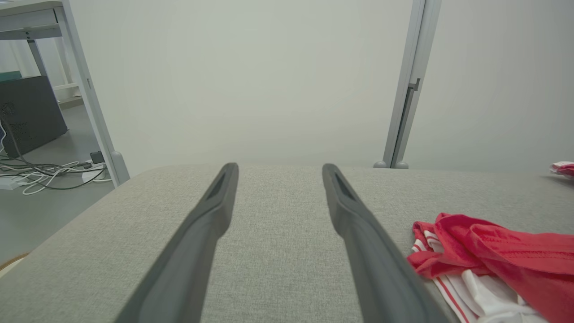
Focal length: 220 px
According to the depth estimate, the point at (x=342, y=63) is 62.1 cm from the camera.
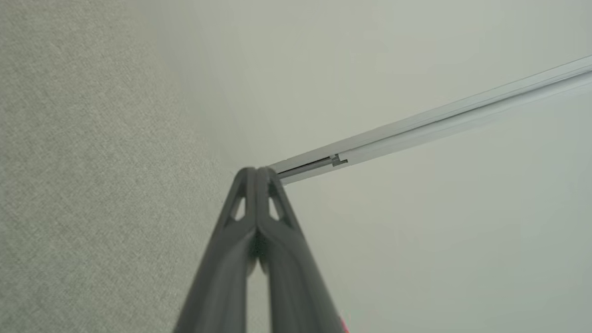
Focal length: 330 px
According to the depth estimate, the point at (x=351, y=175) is 78.1 cm from the camera.
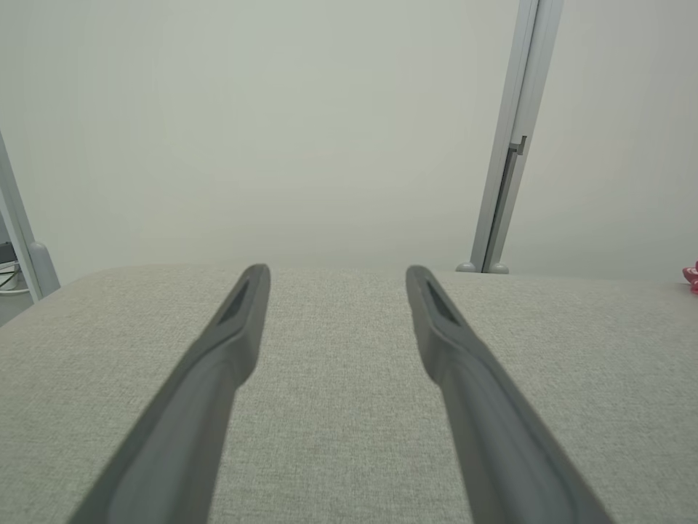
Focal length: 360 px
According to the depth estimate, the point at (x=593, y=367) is 29.3 cm from the camera.
